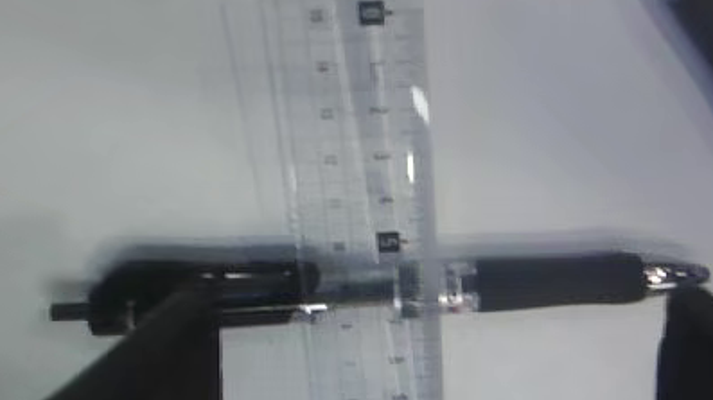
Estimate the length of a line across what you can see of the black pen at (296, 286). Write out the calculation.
Real span ≈ 13.6 cm
Opposite edges: (84, 300), (684, 263)
Apparent span = √((684 - 84)² + (300 - 263)²) = 601 px
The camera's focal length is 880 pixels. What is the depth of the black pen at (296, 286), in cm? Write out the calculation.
Distance from the camera = focal length × real span / apparent span = 880 × 13.6 / 601 = 19.9 cm
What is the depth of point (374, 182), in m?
0.200
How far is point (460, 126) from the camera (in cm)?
19.8
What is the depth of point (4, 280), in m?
0.199
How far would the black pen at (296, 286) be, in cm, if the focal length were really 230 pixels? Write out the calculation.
Distance from the camera = focal length × real span / apparent span = 230 × 13.6 / 601 = 5.2 cm
